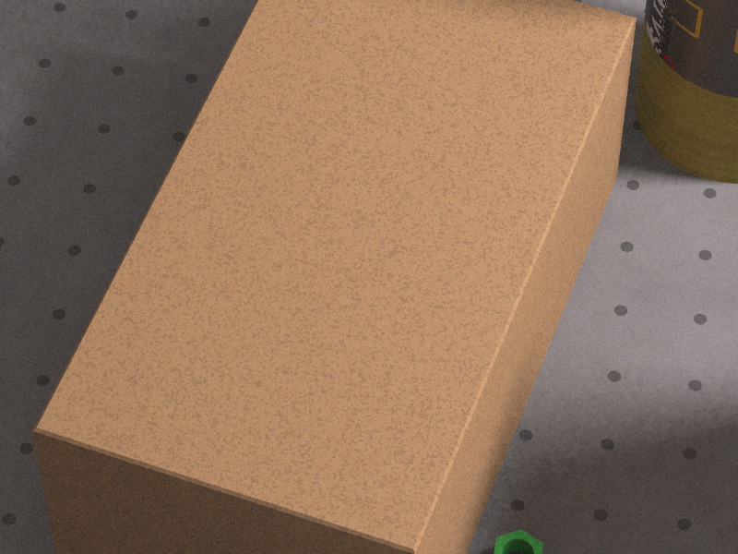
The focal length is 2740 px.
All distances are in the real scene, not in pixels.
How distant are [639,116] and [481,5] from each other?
0.291 ft

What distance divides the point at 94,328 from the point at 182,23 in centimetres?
18.1

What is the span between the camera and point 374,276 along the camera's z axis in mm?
706

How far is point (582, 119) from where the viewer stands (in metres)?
0.74

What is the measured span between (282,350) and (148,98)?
0.17 meters

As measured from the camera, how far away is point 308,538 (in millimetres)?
673

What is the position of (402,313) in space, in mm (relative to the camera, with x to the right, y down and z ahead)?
(9, 9, 700)

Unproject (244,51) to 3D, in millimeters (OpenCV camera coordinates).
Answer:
(-34, -62, 750)

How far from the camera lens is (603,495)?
29.69 inches

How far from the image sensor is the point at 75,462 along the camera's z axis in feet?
2.25

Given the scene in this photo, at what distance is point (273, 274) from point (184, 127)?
134mm

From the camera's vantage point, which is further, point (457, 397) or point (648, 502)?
point (648, 502)

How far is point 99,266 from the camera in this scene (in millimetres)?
799

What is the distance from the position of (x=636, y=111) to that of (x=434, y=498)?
0.20 metres

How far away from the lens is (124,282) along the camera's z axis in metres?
0.70

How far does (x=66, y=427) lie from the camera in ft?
2.23

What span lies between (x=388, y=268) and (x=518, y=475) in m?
0.08

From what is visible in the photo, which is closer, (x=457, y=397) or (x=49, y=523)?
(x=457, y=397)

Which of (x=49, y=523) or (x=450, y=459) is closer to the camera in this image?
(x=450, y=459)

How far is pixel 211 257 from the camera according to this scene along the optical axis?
2.329ft

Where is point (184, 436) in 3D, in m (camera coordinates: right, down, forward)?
(-0.046, 0.039, 0.678)
